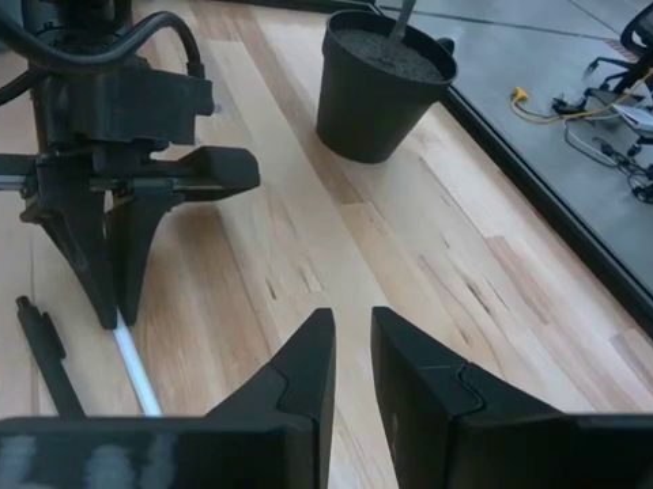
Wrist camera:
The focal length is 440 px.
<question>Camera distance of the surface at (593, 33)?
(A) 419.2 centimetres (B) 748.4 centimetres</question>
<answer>(A)</answer>
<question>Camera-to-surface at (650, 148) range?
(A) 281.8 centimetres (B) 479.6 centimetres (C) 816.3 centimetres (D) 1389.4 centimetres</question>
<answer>(A)</answer>
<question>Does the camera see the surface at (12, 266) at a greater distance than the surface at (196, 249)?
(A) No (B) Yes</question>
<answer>(A)</answer>
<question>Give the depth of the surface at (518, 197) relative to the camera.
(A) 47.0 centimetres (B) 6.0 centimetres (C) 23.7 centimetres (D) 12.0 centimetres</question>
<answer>(A)</answer>
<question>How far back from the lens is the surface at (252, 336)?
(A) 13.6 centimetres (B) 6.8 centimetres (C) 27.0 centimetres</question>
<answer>(C)</answer>
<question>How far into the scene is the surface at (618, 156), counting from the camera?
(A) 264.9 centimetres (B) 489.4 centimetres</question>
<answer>(A)</answer>
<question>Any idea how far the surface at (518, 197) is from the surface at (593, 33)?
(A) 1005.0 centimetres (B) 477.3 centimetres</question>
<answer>(B)</answer>
